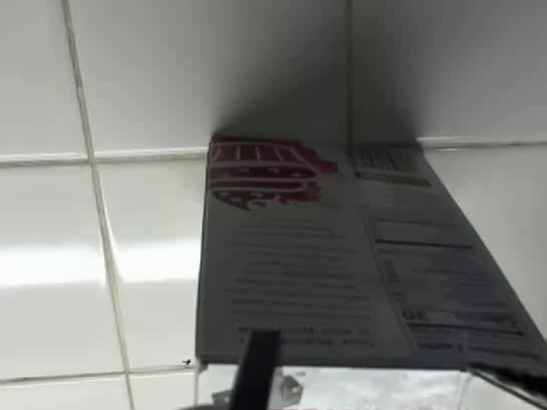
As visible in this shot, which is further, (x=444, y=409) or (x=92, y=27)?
(x=92, y=27)

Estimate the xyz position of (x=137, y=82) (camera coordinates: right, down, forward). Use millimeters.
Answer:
(-56, -50, 319)

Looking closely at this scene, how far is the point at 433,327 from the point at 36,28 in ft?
0.670

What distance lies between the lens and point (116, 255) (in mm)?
351

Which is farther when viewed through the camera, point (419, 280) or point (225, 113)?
point (225, 113)

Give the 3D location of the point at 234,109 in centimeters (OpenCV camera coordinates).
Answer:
(-1.6, -4.1, 32.6)

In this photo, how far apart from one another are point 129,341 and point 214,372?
0.667 feet

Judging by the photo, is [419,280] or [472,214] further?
[472,214]

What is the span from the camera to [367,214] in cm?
26.2

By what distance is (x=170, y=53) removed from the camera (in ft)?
1.033

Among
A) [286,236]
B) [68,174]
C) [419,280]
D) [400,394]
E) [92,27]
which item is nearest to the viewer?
[400,394]

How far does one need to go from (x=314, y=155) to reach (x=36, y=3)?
0.403ft

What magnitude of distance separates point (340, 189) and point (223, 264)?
7.5 centimetres

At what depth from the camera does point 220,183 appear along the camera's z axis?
0.280 metres

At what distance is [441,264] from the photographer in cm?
23.1

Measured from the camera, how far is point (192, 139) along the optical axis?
0.330 metres

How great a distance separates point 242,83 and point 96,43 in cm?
6.0

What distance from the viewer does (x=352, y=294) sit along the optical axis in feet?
0.689

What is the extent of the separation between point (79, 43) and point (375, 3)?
121 millimetres

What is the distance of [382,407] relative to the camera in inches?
7.18

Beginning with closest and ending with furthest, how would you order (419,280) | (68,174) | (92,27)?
(419,280) → (92,27) → (68,174)

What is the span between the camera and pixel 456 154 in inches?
13.36

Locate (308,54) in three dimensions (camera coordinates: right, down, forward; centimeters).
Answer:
(1.5, -6.3, 31.8)
